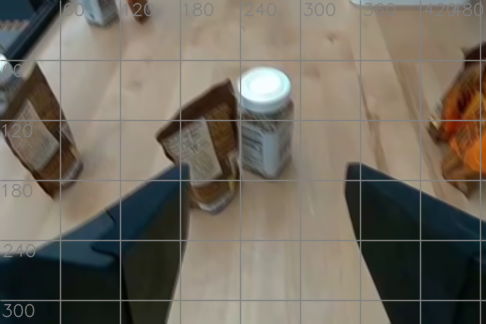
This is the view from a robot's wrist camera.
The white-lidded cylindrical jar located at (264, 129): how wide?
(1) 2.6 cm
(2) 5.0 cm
2
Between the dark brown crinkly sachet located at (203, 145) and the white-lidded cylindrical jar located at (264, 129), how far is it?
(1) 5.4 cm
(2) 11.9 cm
1
